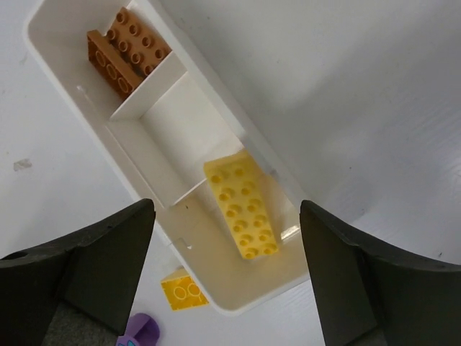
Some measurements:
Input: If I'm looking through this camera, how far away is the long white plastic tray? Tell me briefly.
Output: Somewhere near 21.7 cm.
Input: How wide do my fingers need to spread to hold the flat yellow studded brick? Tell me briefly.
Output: Probably around 3.3 cm.
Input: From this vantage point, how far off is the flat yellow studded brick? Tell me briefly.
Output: Depth: 20.8 cm.
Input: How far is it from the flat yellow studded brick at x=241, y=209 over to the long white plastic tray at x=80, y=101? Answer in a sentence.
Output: That's roughly 15.0 cm.
